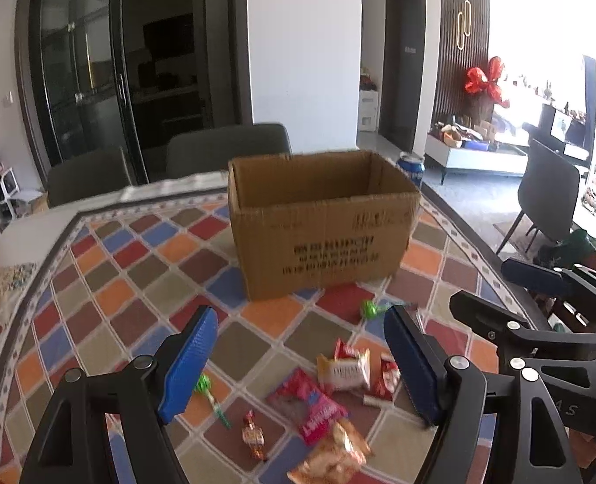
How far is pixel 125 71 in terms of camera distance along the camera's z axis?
41.85 inches

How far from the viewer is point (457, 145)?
6.425ft

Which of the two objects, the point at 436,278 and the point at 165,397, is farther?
the point at 436,278

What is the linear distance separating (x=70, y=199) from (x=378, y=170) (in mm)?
975

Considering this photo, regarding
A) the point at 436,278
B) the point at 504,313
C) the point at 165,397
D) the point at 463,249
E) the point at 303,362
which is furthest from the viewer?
the point at 463,249

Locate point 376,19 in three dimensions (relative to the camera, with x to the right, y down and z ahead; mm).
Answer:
(1034, -2967, 2551)

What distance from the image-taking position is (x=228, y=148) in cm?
71.9

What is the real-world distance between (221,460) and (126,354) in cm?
19.1

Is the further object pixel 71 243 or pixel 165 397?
pixel 71 243

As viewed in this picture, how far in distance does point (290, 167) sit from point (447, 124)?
2473 millimetres

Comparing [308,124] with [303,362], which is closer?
[303,362]

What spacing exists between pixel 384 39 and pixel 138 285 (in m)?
3.672

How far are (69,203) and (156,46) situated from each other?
3041 mm

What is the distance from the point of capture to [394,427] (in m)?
0.226

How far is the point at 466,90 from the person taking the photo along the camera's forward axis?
1.923 metres

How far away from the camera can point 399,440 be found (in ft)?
0.698

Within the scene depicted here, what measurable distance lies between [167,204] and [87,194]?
0.437 meters

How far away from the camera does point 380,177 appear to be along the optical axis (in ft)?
1.334

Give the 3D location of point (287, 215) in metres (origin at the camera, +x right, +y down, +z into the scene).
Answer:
(-0.011, -0.028, 0.285)

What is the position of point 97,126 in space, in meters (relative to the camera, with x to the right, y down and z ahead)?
(-1.261, -0.718, 1.223)

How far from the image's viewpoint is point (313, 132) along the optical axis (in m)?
1.441

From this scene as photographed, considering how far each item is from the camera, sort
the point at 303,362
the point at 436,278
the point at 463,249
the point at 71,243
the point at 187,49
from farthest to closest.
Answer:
the point at 187,49 > the point at 71,243 > the point at 463,249 > the point at 436,278 > the point at 303,362

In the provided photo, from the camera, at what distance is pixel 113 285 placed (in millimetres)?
385
